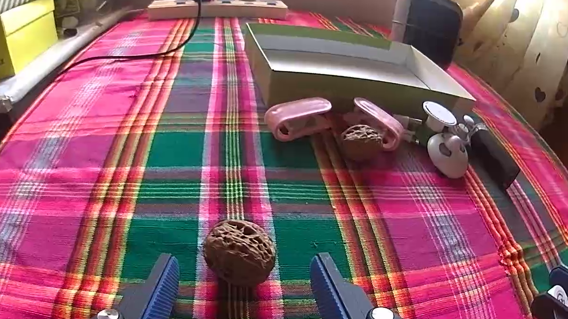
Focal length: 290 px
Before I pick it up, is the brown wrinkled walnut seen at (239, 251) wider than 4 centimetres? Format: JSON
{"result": false}
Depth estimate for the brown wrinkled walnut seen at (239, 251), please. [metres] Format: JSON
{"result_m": 0.108}
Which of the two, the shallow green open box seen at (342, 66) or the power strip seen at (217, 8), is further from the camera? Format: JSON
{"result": "power strip"}
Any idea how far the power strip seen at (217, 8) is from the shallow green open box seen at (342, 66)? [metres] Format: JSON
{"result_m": 0.270}
